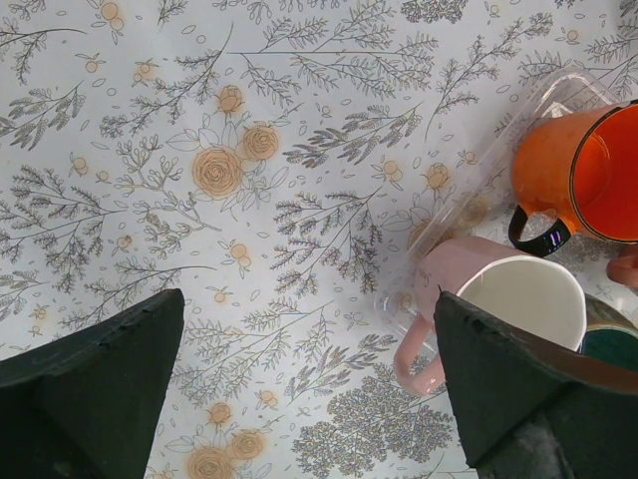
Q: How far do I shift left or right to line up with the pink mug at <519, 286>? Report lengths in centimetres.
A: Right by 14.4 cm
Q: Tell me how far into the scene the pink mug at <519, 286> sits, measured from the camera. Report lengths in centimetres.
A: 29.1 cm
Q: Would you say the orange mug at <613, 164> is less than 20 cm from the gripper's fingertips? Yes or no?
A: No
